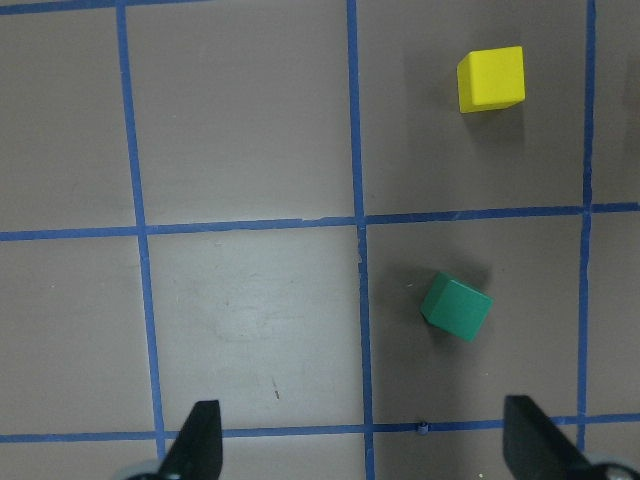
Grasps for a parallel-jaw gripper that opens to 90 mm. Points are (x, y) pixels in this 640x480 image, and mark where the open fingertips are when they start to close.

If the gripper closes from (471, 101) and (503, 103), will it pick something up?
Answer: No

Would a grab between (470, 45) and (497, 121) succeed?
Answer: Yes

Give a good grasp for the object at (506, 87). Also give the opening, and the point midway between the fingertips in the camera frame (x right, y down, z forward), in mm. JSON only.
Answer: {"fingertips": [[487, 48], [487, 117]], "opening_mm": 67, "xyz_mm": [163, -156, 461]}

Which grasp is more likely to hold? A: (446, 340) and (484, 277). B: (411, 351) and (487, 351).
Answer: A

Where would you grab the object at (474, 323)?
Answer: [[436, 265], [483, 327]]

